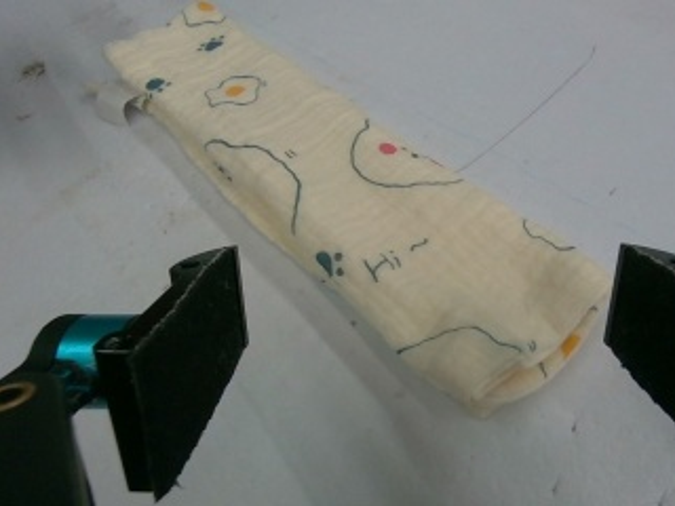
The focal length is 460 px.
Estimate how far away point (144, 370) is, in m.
0.07
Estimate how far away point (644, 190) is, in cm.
18.6
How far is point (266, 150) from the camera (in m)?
0.20
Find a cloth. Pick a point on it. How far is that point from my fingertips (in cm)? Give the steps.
Where the fingertips would meet: pixel (413, 279), depth ≈ 11.2 cm
Cloth: pixel (374, 199), depth ≈ 17.9 cm
Forward = object depth - fingertip depth = 17.9 - 11.2 = 6.7 cm
Right of the fingertips ≈ -1.0 cm
Down from the fingertips ≈ -2.7 cm
Distance = √(forward² + right² + down²) = √(6.7² + (-1.0)² + (-2.7)²) = 7.3 cm
